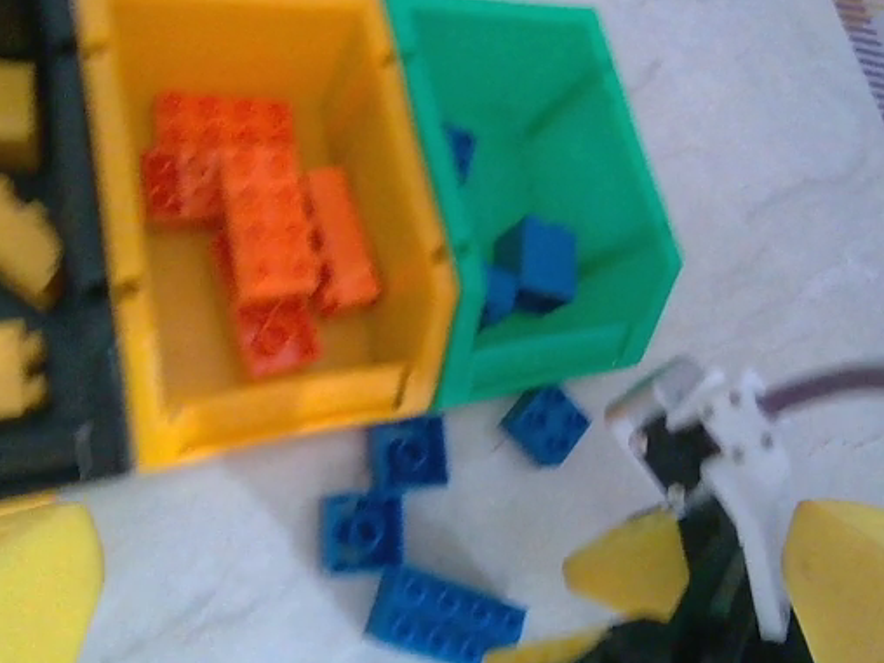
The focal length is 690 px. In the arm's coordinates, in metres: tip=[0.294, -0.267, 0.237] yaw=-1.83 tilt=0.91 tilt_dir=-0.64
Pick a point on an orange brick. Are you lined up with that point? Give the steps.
Orange brick: at (350, 286)
Going straight down, the gripper lands at: (211, 544)
Gap right in the picture ≈ 0.043 m
Gap up in the picture ≈ 0.104 m
Picture right, in the arm's axes = (cos(yaw), sin(yaw)) = (cos(-1.83), sin(-1.83)) = (-0.256, -0.967)
Picture up, in the arm's axes = (-sin(yaw), cos(yaw)) = (0.967, -0.256)
Move = gap right × picture right + gap up × picture up = 0.043 × (-0.256, -0.967) + 0.104 × (0.967, -0.256) = (0.090, -0.068) m
Goal = tip + move = (0.294, -0.267) + (0.090, -0.068) = (0.384, -0.335) m
Length of the move = √(0.090² + (-0.068)²) = 0.113 m
Lined up (within 0.02 m)? 0.113 ≥ 0.02, so no
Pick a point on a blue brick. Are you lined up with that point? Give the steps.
Blue brick: at (543, 421)
Going straight down, the gripper lands at: (211, 544)
Gap right in the picture ≈ 0.148 m
Gap up in the picture ≈ 0.055 m
Picture right, in the arm's axes = (cos(yaw), sin(yaw)) = (cos(-1.83), sin(-1.83)) = (-0.256, -0.967)
Picture up, in the arm's axes = (-sin(yaw), cos(yaw)) = (0.967, -0.256)
Move = gap right × picture right + gap up × picture up = 0.148 × (-0.256, -0.967) + 0.055 × (0.967, -0.256) = (0.015, -0.157) m
Goal = tip + move = (0.294, -0.267) + (0.015, -0.157) = (0.309, -0.424) m
Length of the move = √(0.015² + (-0.157)²) = 0.158 m
Lined up (within 0.02 m)? 0.158 ≥ 0.02, so no
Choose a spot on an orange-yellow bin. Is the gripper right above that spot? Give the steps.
Orange-yellow bin: at (312, 47)
Going straight down, the gripper lands at: (211, 544)
Gap right in the picture ≈ 0.014 m
Gap up in the picture ≈ 0.208 m
Picture right, in the arm's axes = (cos(yaw), sin(yaw)) = (cos(-1.83), sin(-1.83)) = (-0.256, -0.967)
Picture up, in the arm's axes = (-sin(yaw), cos(yaw)) = (0.967, -0.256)
Move = gap right × picture right + gap up × picture up = 0.014 × (-0.256, -0.967) + 0.208 × (0.967, -0.256) = (0.198, -0.067) m
Goal = tip + move = (0.294, -0.267) + (0.198, -0.067) = (0.492, -0.334) m
Length of the move = √(0.198² + (-0.067)²) = 0.209 m
Lined up (within 0.02 m)? 0.209 ≥ 0.02, so no
